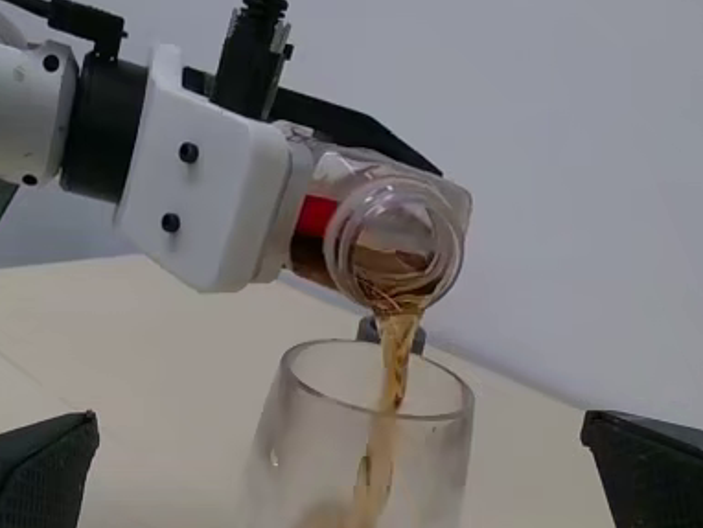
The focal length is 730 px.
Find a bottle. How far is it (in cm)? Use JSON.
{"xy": [381, 225], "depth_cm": 19.3}
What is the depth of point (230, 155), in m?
0.175
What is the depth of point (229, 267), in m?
0.185
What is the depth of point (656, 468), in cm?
8.5
